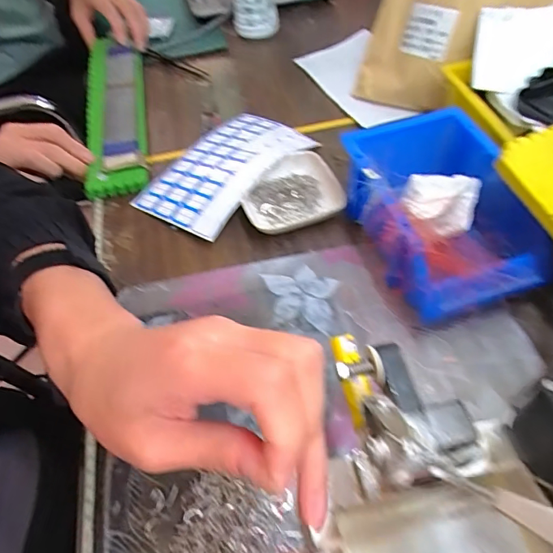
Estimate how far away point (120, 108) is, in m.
0.577
